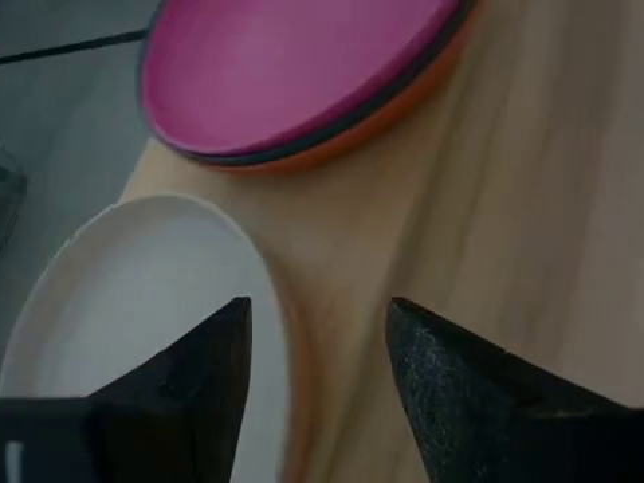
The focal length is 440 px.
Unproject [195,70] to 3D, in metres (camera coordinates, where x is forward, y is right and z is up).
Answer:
(0.255, -0.076, 0.103)

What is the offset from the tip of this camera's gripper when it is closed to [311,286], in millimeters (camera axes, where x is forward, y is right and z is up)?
(77, -6, 1)

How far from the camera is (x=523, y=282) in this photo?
0.20 meters

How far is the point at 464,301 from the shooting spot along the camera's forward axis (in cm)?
20.3

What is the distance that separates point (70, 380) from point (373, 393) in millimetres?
161

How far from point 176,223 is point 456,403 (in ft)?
0.60

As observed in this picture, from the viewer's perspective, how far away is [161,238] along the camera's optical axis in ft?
0.74

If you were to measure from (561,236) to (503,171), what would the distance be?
0.139ft

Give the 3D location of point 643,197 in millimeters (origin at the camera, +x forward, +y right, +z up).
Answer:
(190, 133, 18)

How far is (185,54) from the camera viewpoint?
0.848 feet

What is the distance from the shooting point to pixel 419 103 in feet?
0.67

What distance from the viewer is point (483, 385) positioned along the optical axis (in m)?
0.07

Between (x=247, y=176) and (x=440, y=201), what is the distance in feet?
0.34

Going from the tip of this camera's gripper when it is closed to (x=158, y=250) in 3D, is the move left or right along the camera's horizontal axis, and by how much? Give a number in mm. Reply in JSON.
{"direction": "left", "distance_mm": 90}

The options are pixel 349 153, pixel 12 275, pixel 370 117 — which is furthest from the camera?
pixel 12 275

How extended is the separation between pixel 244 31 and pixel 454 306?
19.6 cm

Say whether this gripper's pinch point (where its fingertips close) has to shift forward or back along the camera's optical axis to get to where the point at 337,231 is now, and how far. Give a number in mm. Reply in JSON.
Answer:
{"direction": "forward", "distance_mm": 83}

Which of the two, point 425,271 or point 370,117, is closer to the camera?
point 370,117

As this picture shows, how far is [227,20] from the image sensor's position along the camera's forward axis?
0.872 feet

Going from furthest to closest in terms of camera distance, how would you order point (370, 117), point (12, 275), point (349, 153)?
point (12, 275) → point (349, 153) → point (370, 117)

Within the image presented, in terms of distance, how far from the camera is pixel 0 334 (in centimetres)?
161.8

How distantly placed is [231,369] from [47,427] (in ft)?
0.16

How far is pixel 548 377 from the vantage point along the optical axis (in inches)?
2.71

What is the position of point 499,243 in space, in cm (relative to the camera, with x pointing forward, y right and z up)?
(20.7, 8.1, -0.1)

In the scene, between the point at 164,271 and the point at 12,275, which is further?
the point at 12,275

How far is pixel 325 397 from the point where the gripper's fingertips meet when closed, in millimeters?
67
